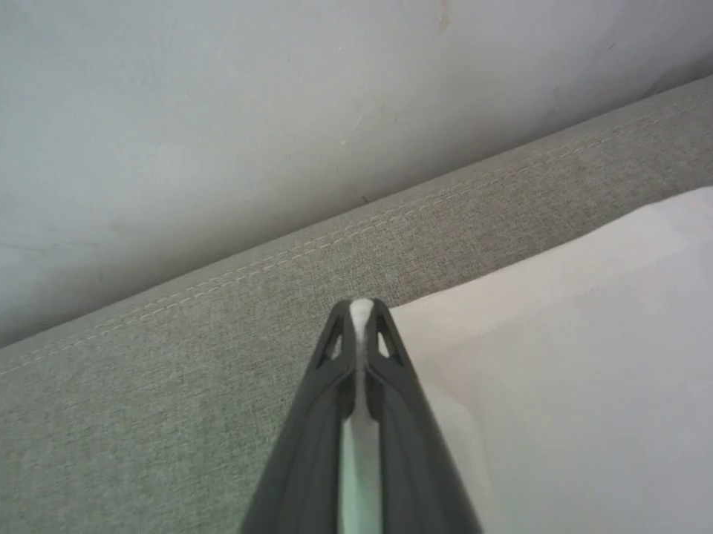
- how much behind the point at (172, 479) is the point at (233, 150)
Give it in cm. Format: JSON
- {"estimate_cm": 9.6}
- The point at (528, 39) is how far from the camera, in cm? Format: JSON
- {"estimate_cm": 20.8}
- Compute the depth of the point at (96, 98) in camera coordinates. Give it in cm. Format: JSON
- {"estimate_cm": 15.6}
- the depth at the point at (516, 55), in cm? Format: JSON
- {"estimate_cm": 21.7}
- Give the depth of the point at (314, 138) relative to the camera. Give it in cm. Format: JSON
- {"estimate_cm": 22.4}
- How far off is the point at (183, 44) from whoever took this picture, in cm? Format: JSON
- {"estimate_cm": 14.9}
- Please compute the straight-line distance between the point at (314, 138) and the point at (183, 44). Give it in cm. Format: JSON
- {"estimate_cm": 8.8}
